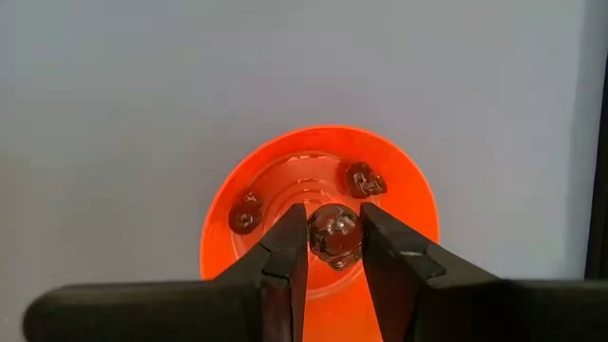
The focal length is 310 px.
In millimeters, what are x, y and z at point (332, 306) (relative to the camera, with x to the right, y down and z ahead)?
(17, 81, 182)

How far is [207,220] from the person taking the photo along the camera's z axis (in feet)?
0.441

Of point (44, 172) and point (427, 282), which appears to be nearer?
point (427, 282)

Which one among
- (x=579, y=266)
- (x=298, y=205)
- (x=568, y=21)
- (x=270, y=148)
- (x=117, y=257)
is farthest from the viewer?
(x=579, y=266)

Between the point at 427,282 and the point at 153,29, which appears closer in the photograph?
the point at 427,282

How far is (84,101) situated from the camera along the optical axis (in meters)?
0.156

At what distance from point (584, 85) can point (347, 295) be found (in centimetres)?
23.0

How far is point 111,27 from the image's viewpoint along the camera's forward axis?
0.155m

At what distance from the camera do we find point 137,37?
6.22 inches

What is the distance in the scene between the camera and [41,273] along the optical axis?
15.9 centimetres

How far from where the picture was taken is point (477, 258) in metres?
0.219

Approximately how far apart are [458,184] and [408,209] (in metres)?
0.063

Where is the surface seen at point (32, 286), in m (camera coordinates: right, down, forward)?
(-0.140, 0.060, 0.158)

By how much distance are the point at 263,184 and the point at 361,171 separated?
2.22 inches

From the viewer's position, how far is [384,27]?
18.7 centimetres

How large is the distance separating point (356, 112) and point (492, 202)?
0.395 feet

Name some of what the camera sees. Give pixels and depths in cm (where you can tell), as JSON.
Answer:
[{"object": "red bowl", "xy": [233, 188]}, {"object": "brown trinket", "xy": [333, 231], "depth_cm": 9.4}]

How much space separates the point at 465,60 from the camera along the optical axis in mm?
201
